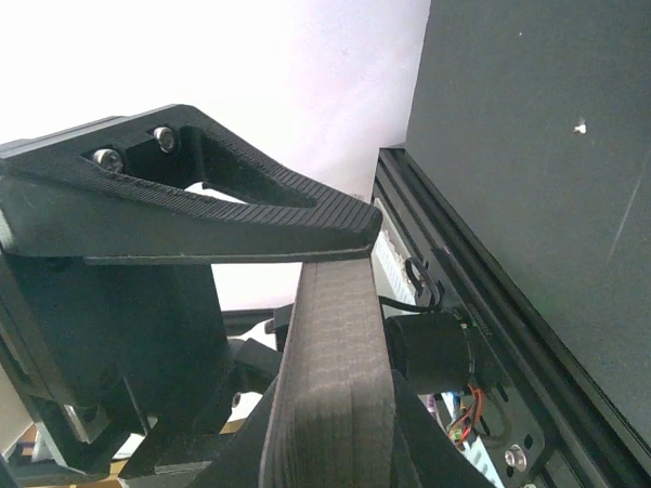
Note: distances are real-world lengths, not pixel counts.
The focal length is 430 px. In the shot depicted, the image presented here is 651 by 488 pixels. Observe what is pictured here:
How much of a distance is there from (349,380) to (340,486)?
0.020m

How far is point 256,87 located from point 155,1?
5.29 inches

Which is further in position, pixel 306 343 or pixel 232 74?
pixel 232 74

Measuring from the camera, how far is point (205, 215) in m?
0.098

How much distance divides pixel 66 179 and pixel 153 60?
1.472 feet

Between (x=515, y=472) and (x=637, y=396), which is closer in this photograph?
(x=637, y=396)

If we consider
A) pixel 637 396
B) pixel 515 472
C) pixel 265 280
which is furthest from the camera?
pixel 265 280

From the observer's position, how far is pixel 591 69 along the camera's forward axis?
220 mm

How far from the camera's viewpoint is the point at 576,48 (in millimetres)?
230

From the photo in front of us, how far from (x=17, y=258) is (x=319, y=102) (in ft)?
1.548

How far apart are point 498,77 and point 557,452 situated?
0.936 ft

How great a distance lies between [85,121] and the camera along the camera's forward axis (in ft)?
1.659

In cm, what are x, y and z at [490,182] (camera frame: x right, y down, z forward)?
(12.4, -4.6, 31.7)

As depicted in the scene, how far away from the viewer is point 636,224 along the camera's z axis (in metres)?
0.197

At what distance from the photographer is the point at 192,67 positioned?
19.19 inches

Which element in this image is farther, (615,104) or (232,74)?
(232,74)

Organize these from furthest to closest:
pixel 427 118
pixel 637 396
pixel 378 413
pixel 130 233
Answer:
pixel 427 118
pixel 637 396
pixel 130 233
pixel 378 413

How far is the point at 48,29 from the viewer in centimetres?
44.6

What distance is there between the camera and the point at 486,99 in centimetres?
32.0

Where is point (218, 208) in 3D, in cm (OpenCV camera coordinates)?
(-2.5, -0.8, 10.0)

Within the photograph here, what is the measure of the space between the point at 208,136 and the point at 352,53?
1.373 feet

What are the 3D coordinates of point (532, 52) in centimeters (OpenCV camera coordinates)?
(13.1, -12.2, 26.6)

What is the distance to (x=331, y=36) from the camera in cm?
48.7
